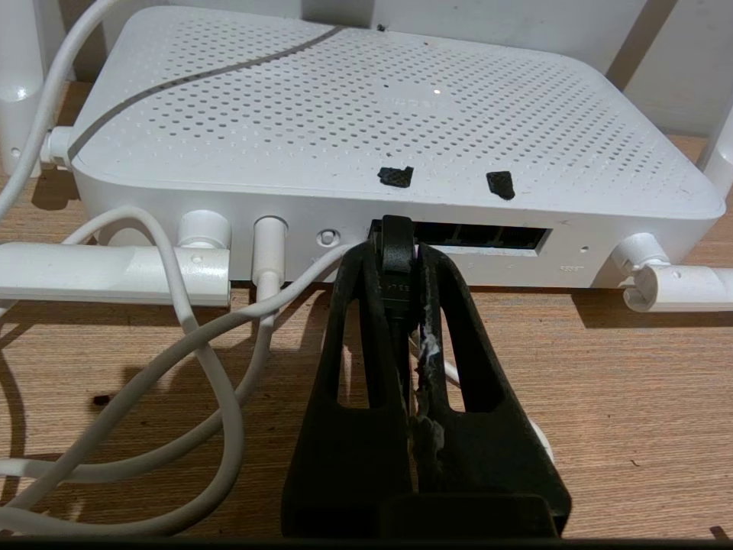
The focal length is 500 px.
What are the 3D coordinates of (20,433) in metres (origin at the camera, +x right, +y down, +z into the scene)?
(-0.079, 0.036, 0.109)

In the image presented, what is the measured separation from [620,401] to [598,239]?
0.049 meters

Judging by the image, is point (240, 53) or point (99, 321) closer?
point (99, 321)

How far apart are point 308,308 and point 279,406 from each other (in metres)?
0.033

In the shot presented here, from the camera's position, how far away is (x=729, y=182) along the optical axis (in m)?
0.182

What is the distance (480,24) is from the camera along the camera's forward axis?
230 millimetres

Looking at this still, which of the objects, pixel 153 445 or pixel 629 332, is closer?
pixel 153 445

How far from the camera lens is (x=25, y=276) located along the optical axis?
4.29 inches

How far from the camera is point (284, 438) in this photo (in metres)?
0.121

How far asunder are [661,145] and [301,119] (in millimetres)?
128

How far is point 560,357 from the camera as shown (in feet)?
0.507

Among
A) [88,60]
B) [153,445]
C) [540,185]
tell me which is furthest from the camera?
[88,60]

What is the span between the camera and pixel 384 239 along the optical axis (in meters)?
0.113

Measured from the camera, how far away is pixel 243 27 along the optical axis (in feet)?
0.573

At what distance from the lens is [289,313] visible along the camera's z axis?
0.479 feet

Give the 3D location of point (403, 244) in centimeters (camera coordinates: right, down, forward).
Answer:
(0.8, -0.7, 11.3)

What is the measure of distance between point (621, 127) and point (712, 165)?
0.035m

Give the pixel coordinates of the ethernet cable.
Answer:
(395, 251)
